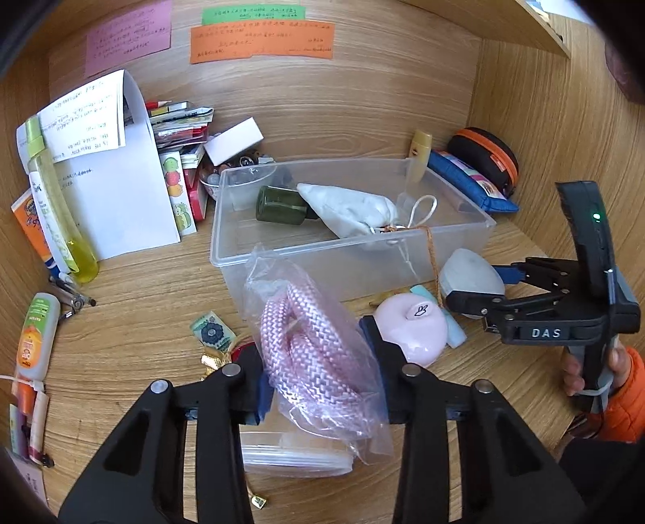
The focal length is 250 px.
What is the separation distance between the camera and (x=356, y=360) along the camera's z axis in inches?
3.24

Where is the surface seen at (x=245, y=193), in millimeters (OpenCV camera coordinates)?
(-92, -81, 282)

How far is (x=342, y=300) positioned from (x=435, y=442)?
0.584 ft

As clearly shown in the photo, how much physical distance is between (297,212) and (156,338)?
196mm

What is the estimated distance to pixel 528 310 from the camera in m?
0.124

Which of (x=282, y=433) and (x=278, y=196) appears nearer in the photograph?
(x=282, y=433)

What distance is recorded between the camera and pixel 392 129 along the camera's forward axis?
39.6 cm

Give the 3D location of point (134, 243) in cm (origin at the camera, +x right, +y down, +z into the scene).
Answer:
(-23.7, -2.2, 24.8)

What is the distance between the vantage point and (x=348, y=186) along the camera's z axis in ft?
1.028

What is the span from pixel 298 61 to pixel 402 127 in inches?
8.91

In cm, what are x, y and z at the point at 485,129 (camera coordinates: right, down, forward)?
(33.2, -26.8, 37.1)

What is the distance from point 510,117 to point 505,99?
3.9 cm

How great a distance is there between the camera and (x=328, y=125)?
36.1 cm

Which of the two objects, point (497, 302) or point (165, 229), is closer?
point (497, 302)

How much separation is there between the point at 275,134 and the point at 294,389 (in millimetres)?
365

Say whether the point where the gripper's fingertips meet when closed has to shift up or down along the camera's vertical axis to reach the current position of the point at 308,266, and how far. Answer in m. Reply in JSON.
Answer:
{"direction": "up", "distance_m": 0.031}

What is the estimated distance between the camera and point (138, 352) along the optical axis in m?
0.161

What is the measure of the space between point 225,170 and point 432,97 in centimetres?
39.9

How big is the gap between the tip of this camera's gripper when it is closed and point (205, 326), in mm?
105

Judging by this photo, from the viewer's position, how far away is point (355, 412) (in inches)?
2.89

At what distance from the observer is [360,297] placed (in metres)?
0.228

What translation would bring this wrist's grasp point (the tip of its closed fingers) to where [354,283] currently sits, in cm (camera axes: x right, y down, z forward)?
(2.7, -1.6, 7.8)

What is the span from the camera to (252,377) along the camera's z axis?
77 mm

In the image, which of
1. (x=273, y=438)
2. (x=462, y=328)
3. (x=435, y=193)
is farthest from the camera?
(x=435, y=193)

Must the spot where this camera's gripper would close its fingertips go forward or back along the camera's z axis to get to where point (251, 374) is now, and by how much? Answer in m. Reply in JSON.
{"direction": "back", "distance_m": 0.052}

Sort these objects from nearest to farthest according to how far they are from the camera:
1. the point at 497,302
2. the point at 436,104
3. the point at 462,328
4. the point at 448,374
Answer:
1. the point at 497,302
2. the point at 448,374
3. the point at 462,328
4. the point at 436,104
